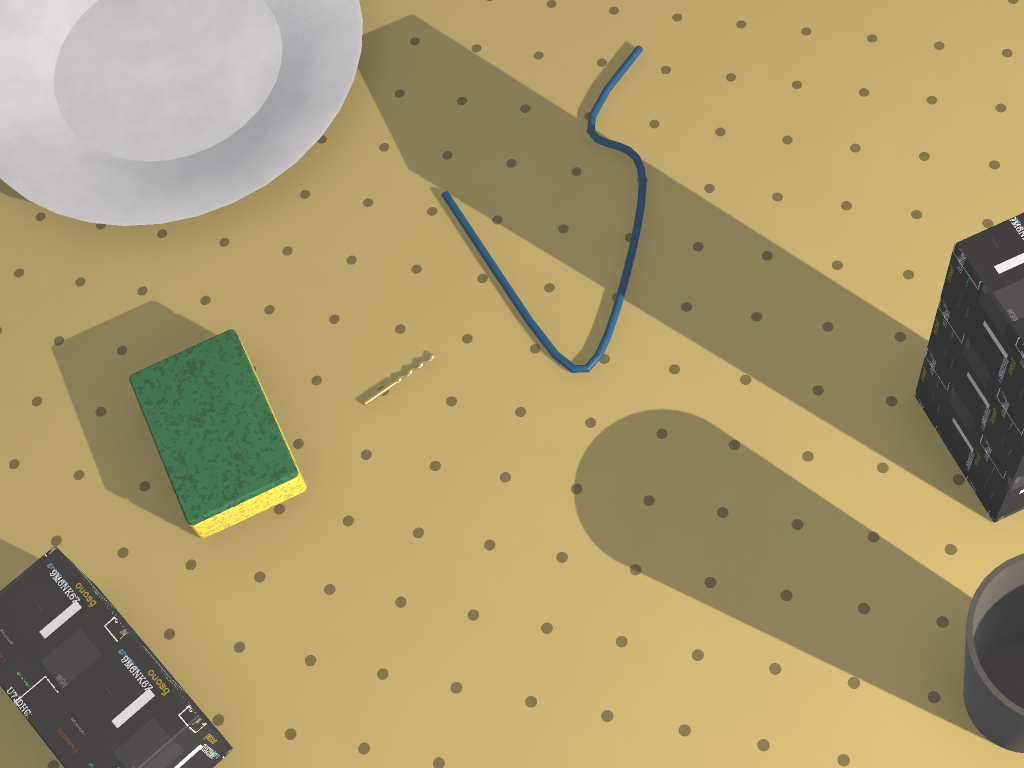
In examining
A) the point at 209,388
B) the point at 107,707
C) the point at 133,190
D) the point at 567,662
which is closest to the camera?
the point at 107,707

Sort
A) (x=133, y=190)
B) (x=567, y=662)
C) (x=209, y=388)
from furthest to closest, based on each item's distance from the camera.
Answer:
(x=133, y=190)
(x=209, y=388)
(x=567, y=662)

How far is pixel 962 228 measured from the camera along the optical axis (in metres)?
0.999

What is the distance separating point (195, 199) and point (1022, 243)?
0.510 metres

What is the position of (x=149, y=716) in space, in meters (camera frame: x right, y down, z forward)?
(-0.184, 0.168, 0.847)

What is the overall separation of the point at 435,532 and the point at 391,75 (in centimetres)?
32.0

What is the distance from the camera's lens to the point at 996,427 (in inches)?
33.51

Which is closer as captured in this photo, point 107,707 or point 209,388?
point 107,707

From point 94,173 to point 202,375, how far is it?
0.182m

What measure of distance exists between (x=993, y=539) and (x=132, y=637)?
18.31 inches

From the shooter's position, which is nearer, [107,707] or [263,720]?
[107,707]

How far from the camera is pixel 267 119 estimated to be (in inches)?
42.41

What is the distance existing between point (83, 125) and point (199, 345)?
0.206 meters

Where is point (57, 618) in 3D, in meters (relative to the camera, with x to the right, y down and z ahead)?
(-0.238, 0.123, 0.875)

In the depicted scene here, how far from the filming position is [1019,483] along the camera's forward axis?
87.2 centimetres

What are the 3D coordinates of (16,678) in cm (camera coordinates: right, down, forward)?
(-25.6, 15.2, 86.3)

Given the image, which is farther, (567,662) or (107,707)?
(567,662)

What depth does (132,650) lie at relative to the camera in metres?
0.863

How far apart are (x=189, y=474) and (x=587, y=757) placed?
0.275 meters

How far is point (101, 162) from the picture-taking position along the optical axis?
107.8 cm

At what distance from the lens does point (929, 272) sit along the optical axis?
0.988 m

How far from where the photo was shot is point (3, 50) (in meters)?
1.117

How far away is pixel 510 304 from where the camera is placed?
1.009 m
